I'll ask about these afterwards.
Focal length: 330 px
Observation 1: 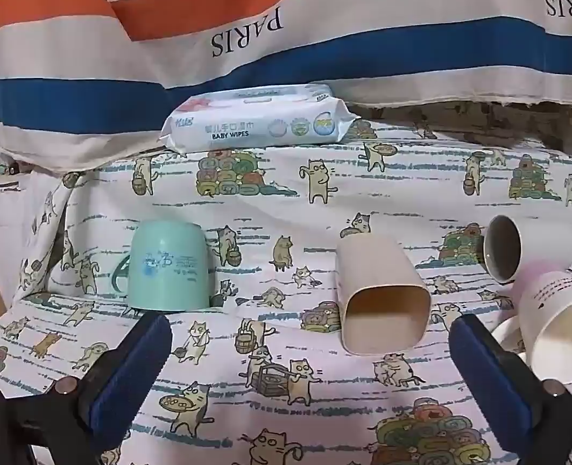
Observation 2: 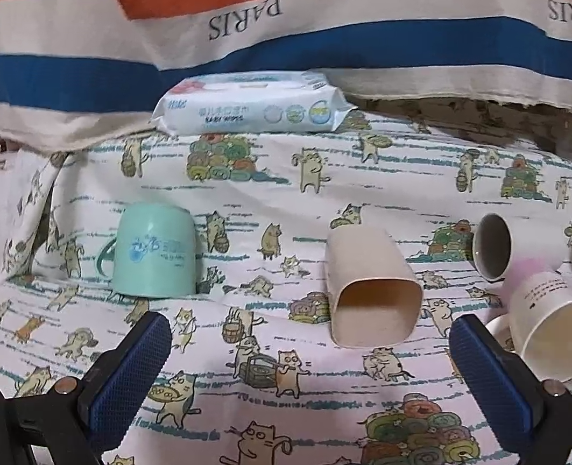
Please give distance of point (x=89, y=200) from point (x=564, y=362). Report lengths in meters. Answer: 0.523
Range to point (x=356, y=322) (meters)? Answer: 0.277
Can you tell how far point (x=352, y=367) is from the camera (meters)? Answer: 0.232
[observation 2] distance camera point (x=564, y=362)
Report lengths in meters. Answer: 0.192
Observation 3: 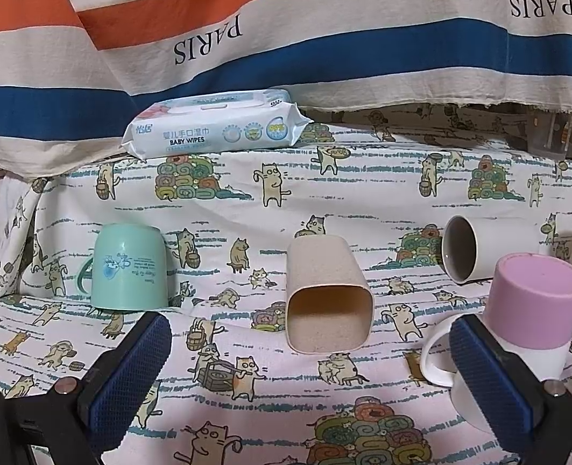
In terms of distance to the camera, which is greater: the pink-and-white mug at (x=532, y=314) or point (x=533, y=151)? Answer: point (x=533, y=151)
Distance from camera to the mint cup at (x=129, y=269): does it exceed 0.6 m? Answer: No.
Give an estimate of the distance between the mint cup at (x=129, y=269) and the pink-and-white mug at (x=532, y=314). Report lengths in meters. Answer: 0.335
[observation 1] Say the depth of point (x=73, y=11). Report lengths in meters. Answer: 0.258
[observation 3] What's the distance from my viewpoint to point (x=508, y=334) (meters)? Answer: 0.151
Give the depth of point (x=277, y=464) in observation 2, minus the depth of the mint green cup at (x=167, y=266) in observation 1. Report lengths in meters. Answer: -0.150
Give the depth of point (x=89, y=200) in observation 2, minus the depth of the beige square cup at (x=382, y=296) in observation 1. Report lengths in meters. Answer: 0.050
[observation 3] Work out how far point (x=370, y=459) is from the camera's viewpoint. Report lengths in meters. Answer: 0.161
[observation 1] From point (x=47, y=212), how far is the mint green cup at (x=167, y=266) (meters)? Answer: 0.189
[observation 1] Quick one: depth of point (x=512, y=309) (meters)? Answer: 0.282
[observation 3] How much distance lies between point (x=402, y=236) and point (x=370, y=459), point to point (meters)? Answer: 0.302
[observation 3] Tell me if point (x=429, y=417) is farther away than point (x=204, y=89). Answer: No.
